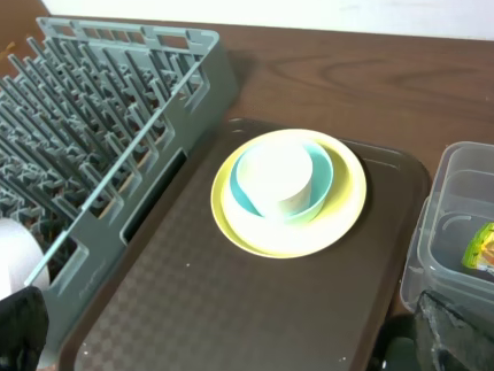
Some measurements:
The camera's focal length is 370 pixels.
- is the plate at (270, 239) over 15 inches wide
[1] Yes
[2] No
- 2
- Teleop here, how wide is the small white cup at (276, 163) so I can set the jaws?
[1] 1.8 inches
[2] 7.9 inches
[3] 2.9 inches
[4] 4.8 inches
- 3
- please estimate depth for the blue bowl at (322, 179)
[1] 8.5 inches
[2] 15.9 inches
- 2
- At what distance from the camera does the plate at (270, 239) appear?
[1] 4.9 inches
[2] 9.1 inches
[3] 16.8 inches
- 3
